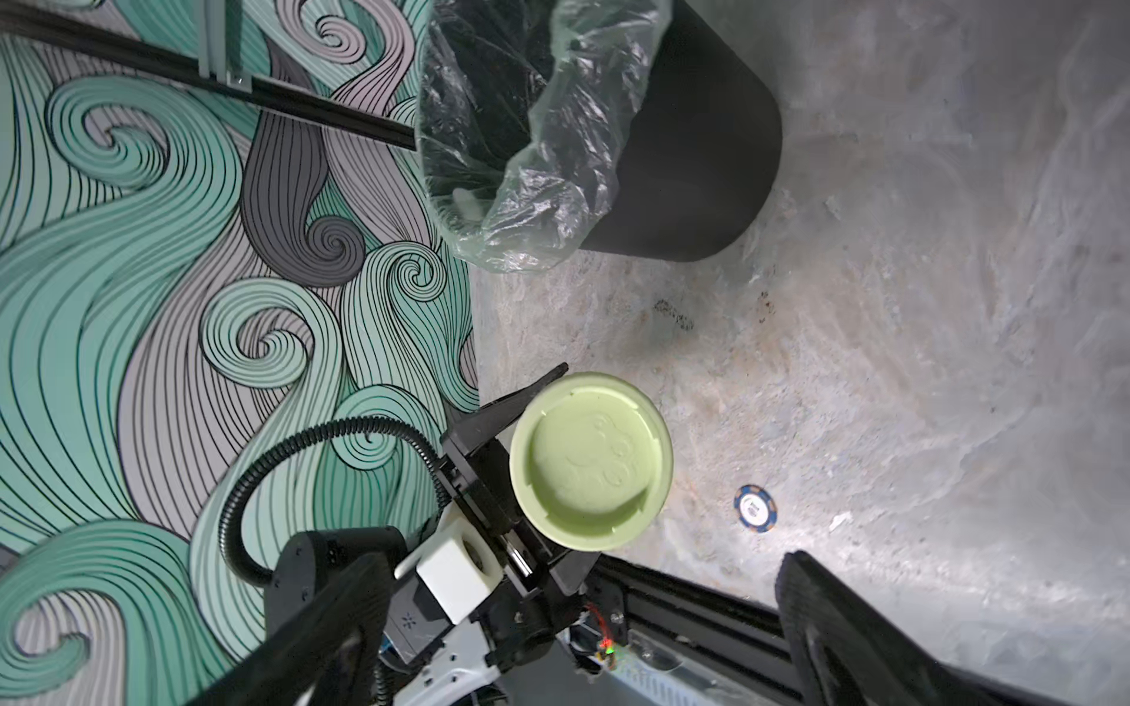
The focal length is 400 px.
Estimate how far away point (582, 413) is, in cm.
19.1
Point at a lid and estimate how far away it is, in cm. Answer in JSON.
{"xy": [590, 449], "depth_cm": 19.1}
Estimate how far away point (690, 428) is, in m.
0.425
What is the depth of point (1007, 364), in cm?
25.5
